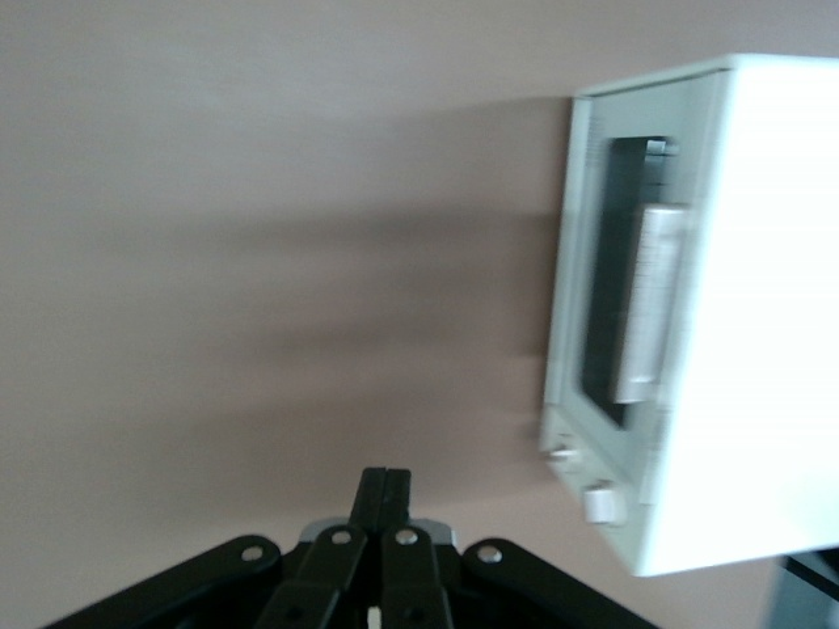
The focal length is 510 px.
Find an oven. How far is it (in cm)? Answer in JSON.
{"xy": [746, 326], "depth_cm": 32.0}
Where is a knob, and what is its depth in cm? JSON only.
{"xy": [601, 503], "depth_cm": 41.0}
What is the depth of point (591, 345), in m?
0.438
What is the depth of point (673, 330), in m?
0.325
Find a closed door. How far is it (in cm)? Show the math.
Location: (589, 262)
Edges: (587, 432), (649, 87)
Size in the image = sqrt((649 - 587)^2 + (432 - 87)^2) = 351 px
Physical size ≈ 28.0 cm
Distance = focal length * physical size / size in the image = 510 * 28.0 / 351 = 40.7 cm
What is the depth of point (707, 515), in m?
0.367
